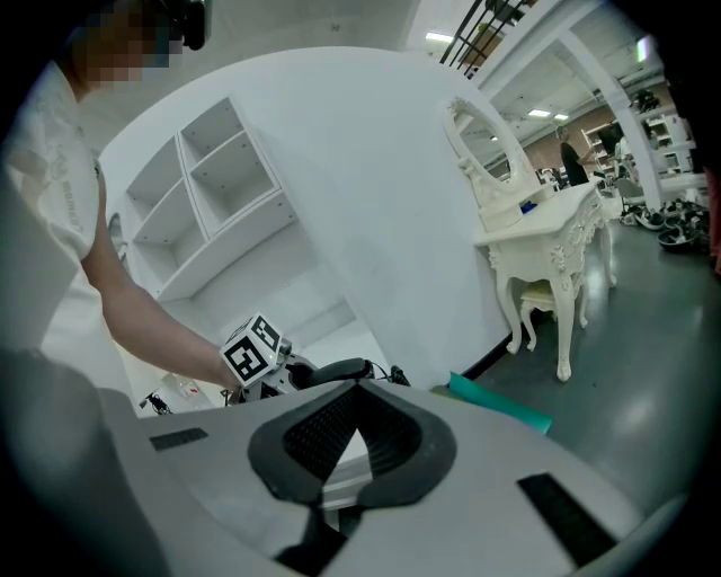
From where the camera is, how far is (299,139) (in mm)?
583

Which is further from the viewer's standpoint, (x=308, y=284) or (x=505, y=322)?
(x=505, y=322)

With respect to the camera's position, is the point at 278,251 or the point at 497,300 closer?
the point at 278,251

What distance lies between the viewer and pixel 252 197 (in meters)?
0.59

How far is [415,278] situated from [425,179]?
0.47m

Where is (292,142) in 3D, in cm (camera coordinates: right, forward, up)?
(-30.8, 58.2, 66.5)

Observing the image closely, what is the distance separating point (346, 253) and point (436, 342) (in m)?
0.60

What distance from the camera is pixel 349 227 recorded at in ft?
2.19

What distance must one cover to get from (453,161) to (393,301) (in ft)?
2.55

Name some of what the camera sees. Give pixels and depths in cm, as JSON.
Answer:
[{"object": "handset", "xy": [335, 371], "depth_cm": 26.5}]

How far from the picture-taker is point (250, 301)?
0.65 m

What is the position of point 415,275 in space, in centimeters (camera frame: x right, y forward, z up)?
(23.5, 72.8, 7.3)

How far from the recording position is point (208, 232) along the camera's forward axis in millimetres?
399

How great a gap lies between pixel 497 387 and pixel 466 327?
373mm

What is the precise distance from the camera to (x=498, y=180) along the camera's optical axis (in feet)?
2.19

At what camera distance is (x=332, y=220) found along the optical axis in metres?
0.66

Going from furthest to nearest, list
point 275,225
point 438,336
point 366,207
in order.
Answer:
1. point 438,336
2. point 366,207
3. point 275,225

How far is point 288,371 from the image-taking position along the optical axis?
25.6 cm
